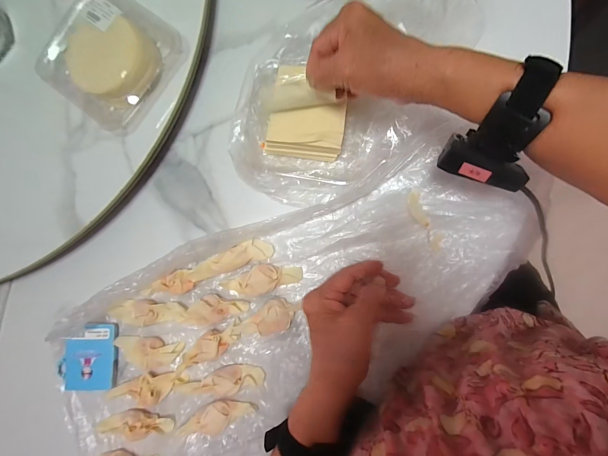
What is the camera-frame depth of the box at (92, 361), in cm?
36.3
